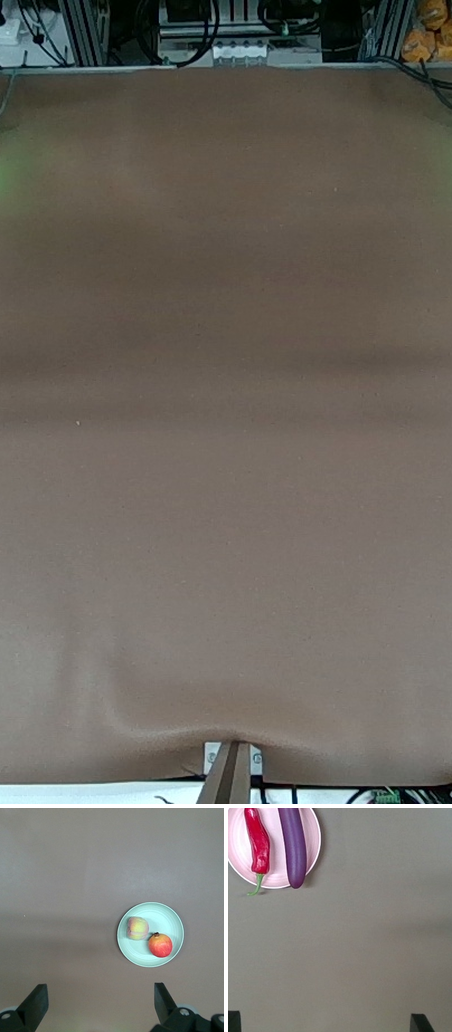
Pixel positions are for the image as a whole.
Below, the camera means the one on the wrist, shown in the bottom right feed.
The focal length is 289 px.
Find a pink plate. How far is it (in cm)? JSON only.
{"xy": [238, 852], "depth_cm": 58.6}
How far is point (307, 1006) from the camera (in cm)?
67.5
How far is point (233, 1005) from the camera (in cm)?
68.3
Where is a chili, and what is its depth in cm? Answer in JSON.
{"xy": [258, 840], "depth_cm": 54.8}
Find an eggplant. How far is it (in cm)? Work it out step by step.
Position in the image: (289, 822)
Edge pixels: (279, 817), (299, 813)
Apparent size = √((299 − 279)² + (817 − 813)²) = 20 px
Physical size ≈ 3.8 cm
Depth = focal length × physical size / apparent size = 289 × 3.8 / 20 = 54.9 cm
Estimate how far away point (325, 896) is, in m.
0.610
